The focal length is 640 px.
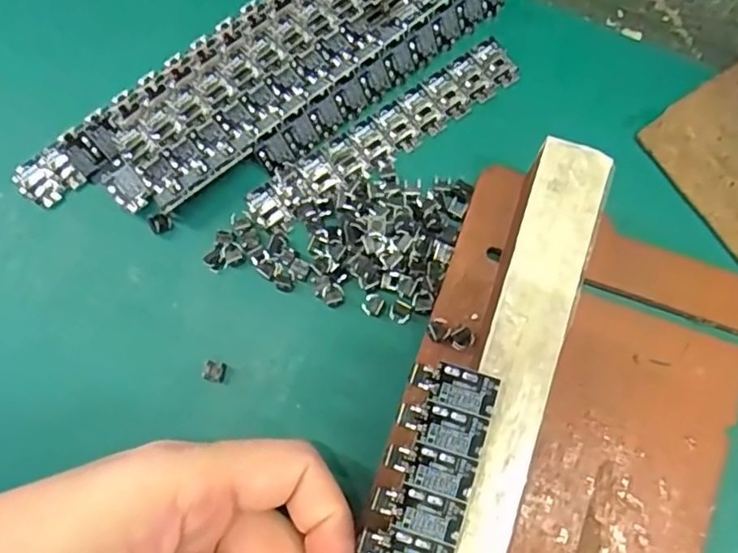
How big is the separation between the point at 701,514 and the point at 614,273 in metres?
0.078

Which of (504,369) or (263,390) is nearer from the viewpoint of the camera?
(504,369)

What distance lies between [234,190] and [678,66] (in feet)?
0.551

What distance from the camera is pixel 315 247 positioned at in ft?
0.719

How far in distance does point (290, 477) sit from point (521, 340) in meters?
0.073

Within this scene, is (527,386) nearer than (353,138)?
Yes

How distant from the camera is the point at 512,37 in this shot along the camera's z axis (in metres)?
0.239

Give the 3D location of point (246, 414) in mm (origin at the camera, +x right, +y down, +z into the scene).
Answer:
(-40, 46, 213)

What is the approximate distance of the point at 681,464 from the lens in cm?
19.9

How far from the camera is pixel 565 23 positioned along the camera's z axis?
24.3 centimetres

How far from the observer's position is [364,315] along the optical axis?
0.708 feet

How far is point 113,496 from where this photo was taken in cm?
15.2

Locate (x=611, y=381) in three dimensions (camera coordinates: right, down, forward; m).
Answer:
(0.077, 0.033, 0.205)

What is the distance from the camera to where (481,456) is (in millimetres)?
168

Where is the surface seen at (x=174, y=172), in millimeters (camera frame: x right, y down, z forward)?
(-67, -36, 222)

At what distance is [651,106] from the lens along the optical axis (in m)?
0.231

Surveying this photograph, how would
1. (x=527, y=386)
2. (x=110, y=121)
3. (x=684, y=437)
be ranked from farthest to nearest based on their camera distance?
(x=110, y=121), (x=684, y=437), (x=527, y=386)

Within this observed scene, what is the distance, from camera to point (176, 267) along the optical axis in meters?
0.225

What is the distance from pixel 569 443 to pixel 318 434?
0.080m

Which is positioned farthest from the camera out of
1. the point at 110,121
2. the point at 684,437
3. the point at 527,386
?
the point at 110,121

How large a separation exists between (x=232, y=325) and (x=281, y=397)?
3.0 cm

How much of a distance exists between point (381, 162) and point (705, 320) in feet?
0.395

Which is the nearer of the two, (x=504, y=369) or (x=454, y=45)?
(x=504, y=369)
